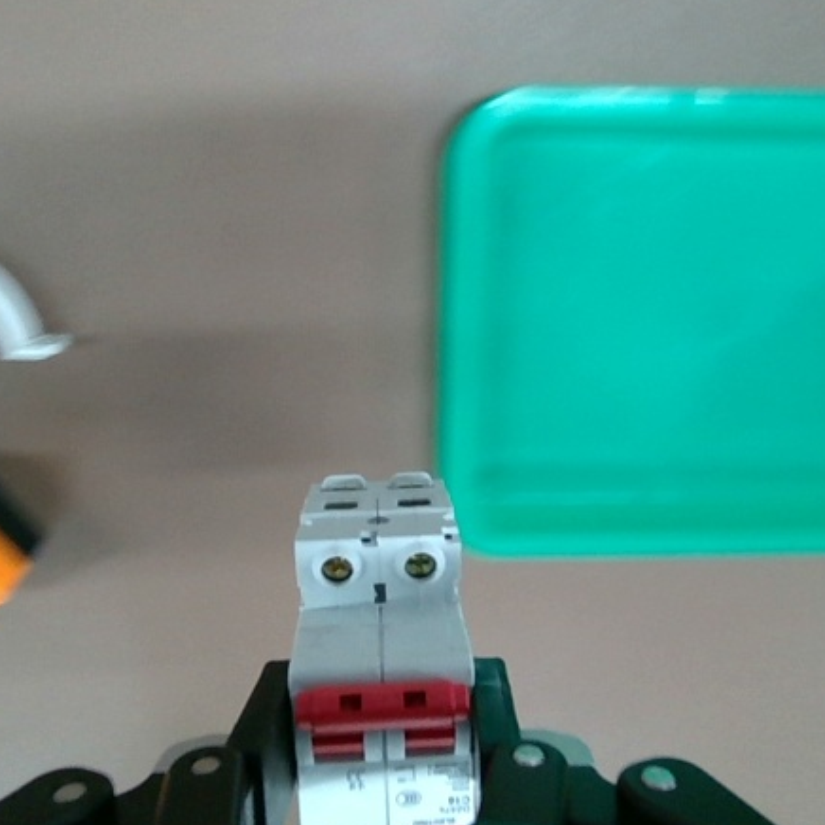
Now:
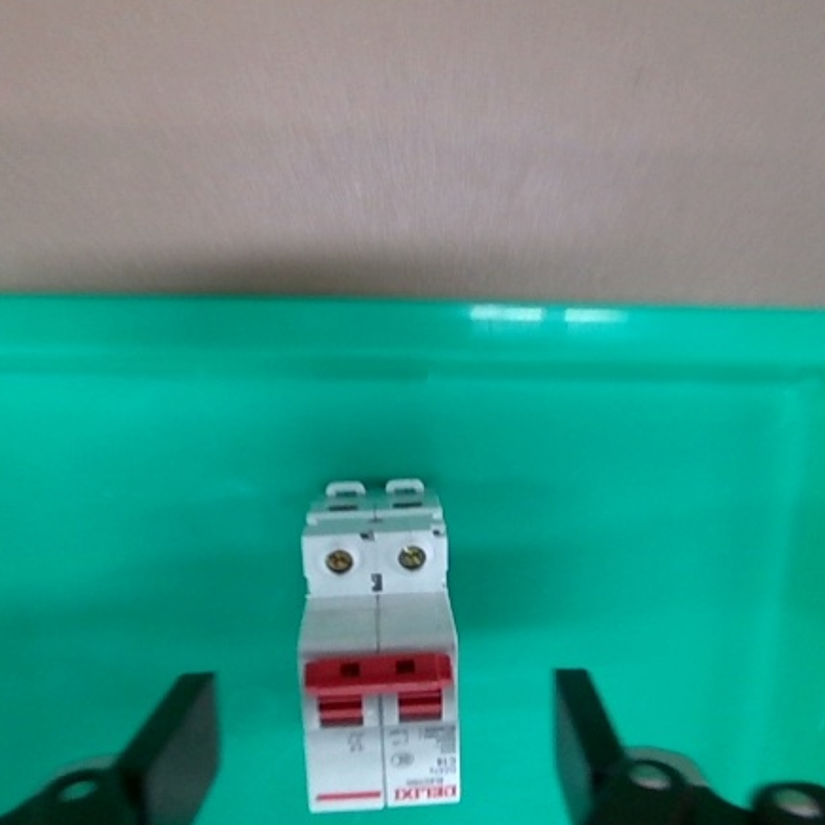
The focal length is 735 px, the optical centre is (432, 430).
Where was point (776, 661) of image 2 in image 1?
out of view
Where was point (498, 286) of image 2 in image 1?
out of view
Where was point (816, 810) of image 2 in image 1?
on the gripper
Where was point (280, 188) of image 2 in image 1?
[757, 24]
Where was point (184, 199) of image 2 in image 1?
[704, 31]
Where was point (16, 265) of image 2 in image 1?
[606, 71]
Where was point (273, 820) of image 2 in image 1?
[676, 406]
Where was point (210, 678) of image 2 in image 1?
on the gripper
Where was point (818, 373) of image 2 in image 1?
out of view
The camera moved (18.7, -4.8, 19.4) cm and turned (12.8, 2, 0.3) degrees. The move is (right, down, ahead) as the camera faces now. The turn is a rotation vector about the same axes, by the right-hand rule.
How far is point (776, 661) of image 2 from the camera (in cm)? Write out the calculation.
In image 1: out of view, so can't triangulate
Depth by eye ≈ 24.3 cm
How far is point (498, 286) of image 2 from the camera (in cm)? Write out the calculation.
In image 1: out of view, so can't triangulate
Depth by eye ≈ 21.2 cm
